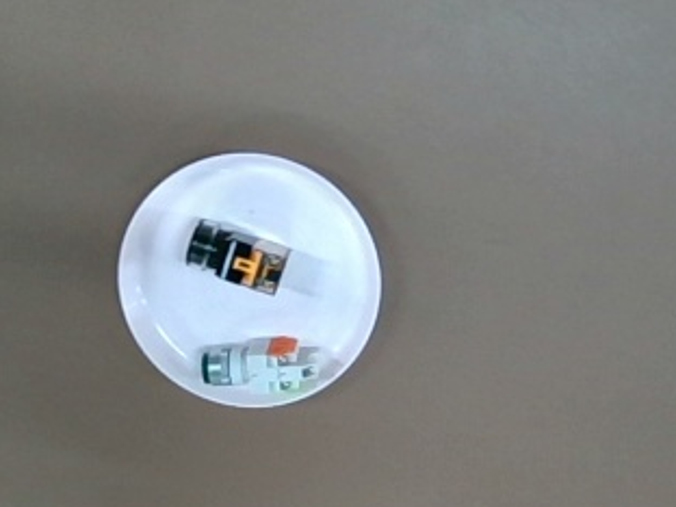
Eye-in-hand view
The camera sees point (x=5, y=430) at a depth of 25.2 inches.
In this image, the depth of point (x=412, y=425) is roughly 24.6 inches.
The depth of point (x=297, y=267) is 23.6 inches.
